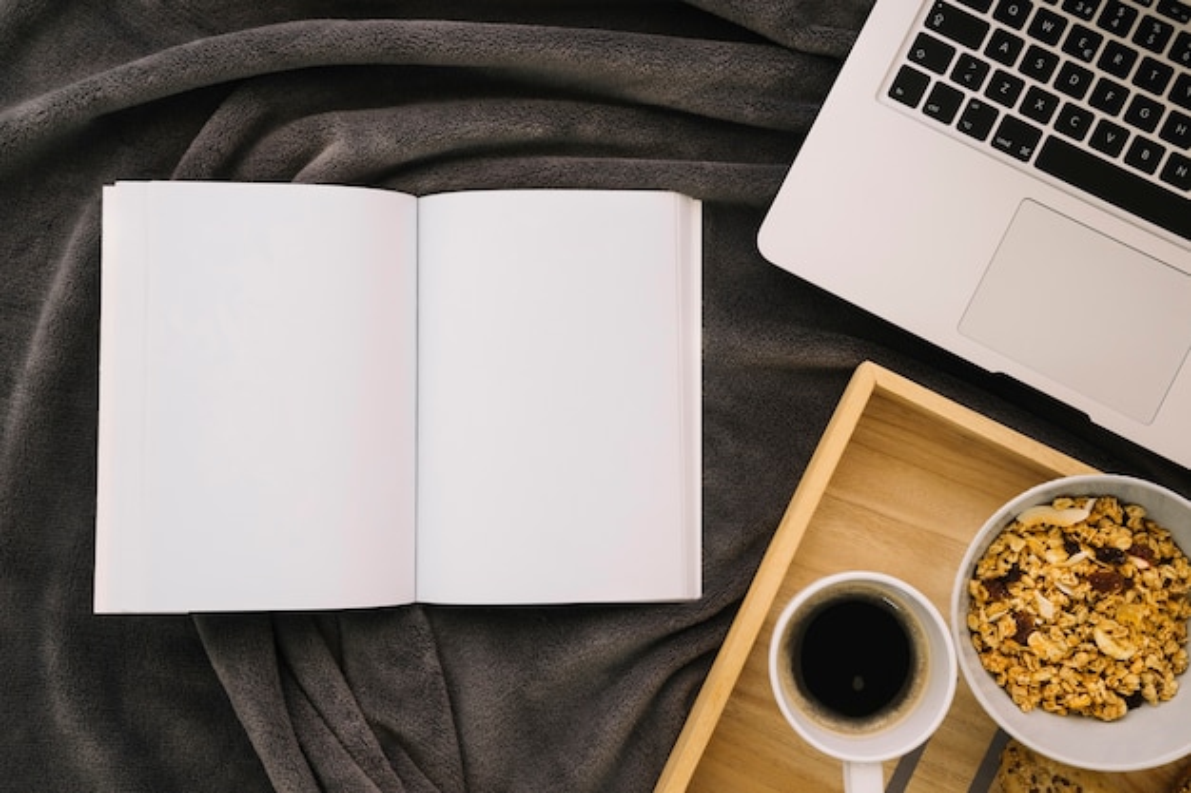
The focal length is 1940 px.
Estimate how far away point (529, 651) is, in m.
1.02
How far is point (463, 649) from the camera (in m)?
1.02
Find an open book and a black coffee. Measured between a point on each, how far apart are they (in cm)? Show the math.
Open book: pixel (392, 400), depth: about 97.2 cm
Black coffee: pixel (853, 657), depth: about 91.6 cm
Offset in the image plane: about 25.5 cm
Depth offset = 97.2 - 91.6 = 5.6 cm
Straight-line distance = sqrt(offset in the image plane^2 + depth offset^2) = sqrt(25.5^2 + 5.6^2) = 26.1 cm
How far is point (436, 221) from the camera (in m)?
0.98
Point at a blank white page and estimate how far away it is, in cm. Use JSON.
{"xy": [255, 396], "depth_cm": 95.8}
